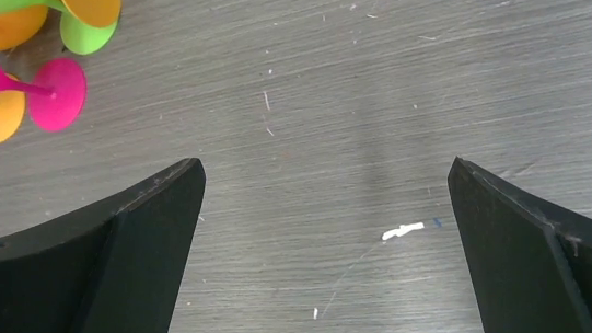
Q: How far am I from the orange bowl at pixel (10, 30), measured at the fingertips?
A: 40.7 cm
